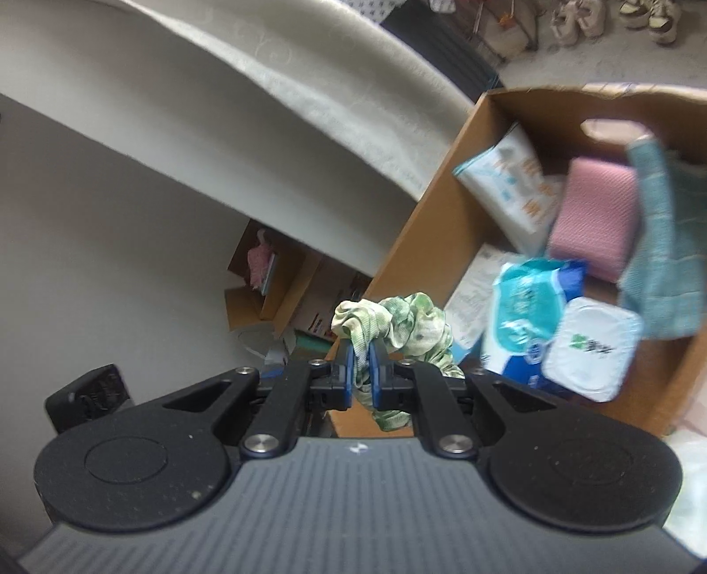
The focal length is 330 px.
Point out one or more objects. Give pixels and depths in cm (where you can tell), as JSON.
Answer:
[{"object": "cardboard box", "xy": [424, 230], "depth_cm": 35.6}, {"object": "yogurt cup", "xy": [590, 347], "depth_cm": 19.5}, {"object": "teal towel", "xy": [667, 261]}, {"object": "pink cloth", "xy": [594, 221], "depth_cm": 25.1}]

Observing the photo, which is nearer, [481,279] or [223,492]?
[223,492]

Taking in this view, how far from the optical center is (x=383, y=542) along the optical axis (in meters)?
0.04

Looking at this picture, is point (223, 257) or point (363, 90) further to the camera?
point (223, 257)

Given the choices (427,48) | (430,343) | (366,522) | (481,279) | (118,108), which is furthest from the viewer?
(427,48)

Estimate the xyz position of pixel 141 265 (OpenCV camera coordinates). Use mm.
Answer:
(-916, -19, 1183)

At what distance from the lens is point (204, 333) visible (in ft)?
4.57

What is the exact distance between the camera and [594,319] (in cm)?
20.0

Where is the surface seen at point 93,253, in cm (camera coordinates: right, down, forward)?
(-111.5, -6.9, 106.5)

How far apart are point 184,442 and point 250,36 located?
0.73m

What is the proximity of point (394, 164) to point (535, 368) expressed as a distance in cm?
51.6

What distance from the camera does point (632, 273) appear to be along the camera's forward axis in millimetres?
209

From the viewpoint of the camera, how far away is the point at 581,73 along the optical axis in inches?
29.97

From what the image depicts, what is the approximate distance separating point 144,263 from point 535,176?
1.40 m

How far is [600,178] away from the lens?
251 mm

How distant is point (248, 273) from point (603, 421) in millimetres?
1318

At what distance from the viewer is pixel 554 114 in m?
0.27

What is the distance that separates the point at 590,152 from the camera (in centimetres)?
27.5
